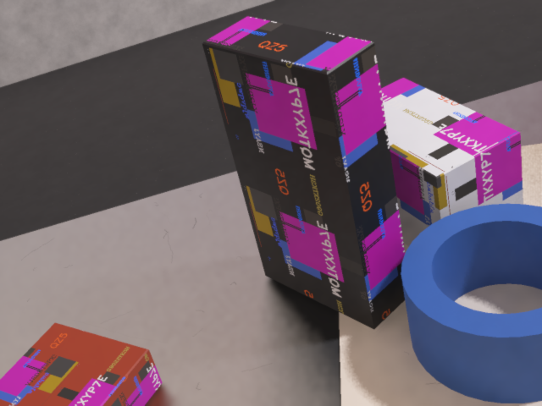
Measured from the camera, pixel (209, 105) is 2.53 m away.
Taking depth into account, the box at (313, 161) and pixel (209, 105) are 2.11 m apart.
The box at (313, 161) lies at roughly 0.44 m from the camera.
